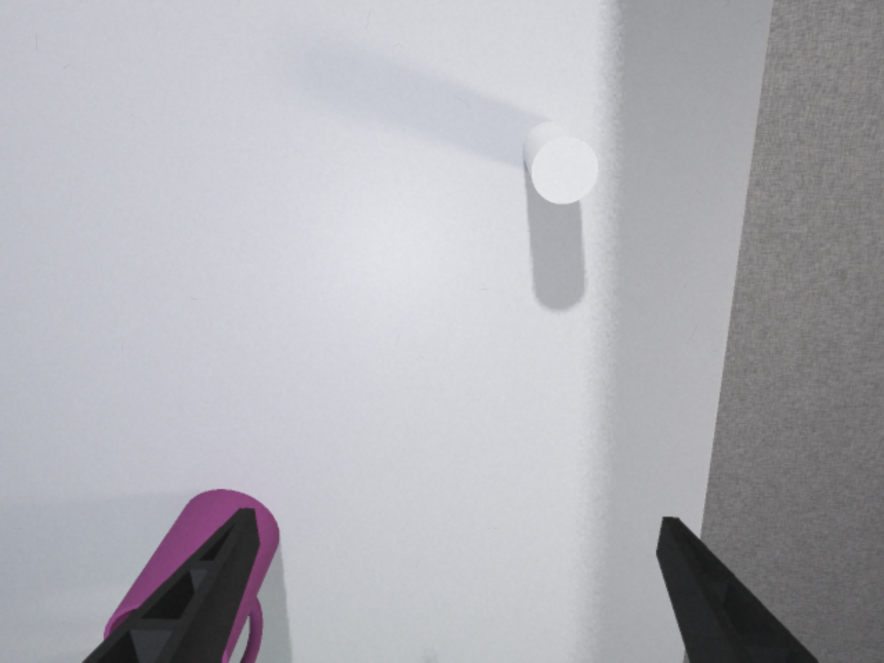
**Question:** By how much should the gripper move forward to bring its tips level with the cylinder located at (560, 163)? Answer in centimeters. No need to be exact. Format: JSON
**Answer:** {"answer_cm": 18}

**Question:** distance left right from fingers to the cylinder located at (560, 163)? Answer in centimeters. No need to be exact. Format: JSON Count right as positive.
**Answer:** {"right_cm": 5}

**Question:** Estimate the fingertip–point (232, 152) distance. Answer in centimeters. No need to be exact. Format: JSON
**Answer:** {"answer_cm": 30}

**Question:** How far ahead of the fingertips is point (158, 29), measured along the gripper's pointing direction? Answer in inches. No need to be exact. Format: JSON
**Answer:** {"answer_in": 10}

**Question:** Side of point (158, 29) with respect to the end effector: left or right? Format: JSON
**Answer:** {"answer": "left"}

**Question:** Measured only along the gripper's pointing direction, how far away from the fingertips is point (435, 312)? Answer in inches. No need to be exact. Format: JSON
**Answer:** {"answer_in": 10}

